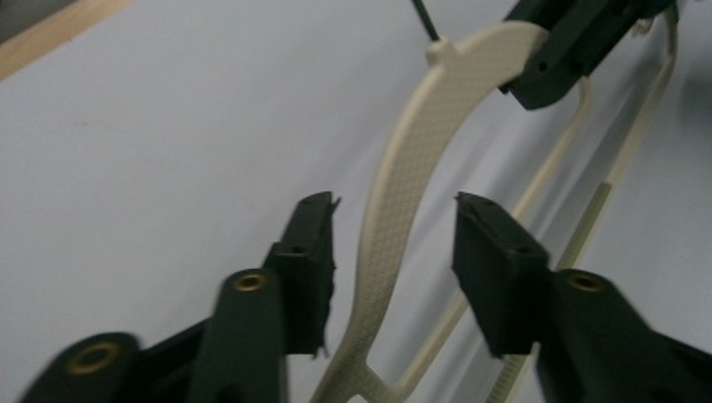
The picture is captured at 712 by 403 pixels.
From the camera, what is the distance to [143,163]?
22.8 centimetres

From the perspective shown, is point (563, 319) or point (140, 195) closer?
point (563, 319)

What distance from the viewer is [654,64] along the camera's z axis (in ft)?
0.805

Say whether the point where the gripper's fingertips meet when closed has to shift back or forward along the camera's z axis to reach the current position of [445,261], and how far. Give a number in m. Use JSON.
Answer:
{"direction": "forward", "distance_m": 0.070}

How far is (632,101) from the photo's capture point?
9.05 inches

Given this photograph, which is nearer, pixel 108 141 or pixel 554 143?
pixel 554 143

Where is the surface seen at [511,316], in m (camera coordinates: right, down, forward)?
(0.032, 0.024, 0.075)

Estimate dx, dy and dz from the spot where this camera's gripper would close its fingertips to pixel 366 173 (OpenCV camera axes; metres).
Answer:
(-0.004, -0.024, 0.100)

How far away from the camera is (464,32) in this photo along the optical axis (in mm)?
274

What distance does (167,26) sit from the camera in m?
0.303

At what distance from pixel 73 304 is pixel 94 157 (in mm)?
99

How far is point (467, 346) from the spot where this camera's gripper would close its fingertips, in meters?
0.085

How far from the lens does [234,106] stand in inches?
9.81

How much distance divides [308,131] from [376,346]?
136 mm

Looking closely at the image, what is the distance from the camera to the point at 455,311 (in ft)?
0.546

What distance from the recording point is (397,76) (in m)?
0.255

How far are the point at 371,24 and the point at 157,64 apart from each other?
170mm

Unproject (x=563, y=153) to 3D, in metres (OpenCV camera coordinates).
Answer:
(0.121, -0.028, 0.212)

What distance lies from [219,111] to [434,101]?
0.190 meters

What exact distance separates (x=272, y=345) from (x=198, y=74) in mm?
264

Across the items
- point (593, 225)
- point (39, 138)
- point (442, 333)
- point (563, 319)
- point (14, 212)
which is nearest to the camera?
point (563, 319)

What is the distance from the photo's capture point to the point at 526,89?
0.405ft

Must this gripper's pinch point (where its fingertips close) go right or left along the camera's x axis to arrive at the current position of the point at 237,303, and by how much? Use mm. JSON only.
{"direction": "left", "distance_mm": 31}

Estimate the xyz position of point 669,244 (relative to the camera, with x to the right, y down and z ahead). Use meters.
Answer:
(0.156, 0.021, 0.180)

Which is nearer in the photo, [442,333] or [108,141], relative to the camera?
[442,333]

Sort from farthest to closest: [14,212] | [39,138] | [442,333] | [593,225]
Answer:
[39,138] > [14,212] > [593,225] > [442,333]

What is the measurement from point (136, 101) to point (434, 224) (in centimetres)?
22.4
